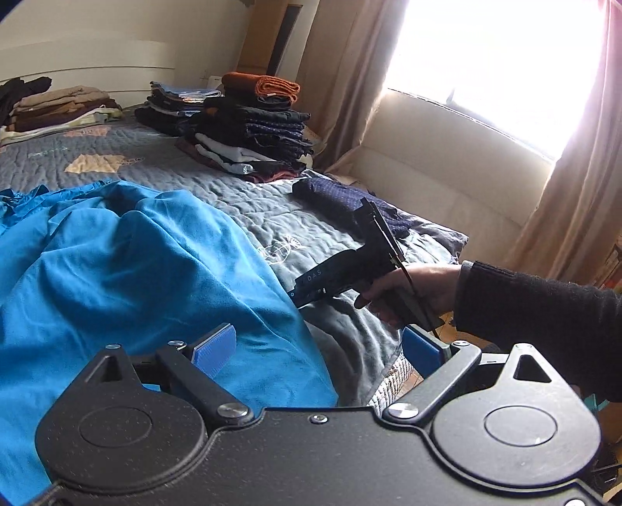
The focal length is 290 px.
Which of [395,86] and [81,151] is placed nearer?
[81,151]

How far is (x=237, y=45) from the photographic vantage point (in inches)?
69.98

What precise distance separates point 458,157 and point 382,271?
1300mm

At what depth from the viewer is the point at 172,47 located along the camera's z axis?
1.394 metres

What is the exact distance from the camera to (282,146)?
0.817 m

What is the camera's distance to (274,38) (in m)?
1.626

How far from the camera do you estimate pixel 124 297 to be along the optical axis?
0.833 ft

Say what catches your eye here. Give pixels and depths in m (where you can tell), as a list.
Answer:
- dark sleeve (512, 303): 0.270 m
- grey quilted bedspread (272, 202): 0.679 m
- dark navy garment (350, 202)
- bright blue zip jacket (117, 273): 0.267 m

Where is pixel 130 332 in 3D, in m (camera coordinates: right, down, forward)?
(-0.191, 0.081, 0.241)

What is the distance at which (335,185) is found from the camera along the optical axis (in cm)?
80.4

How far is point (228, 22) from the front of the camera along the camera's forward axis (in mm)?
1593

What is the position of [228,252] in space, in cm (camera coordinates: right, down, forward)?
(-10.6, -0.1, 33.0)

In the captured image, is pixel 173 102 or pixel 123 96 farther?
pixel 123 96

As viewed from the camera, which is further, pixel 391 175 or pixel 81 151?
pixel 391 175

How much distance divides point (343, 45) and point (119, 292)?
5.707 ft

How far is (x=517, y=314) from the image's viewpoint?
0.266 m

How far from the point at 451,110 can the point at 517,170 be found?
46.4 centimetres

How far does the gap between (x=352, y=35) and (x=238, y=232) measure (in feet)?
5.017
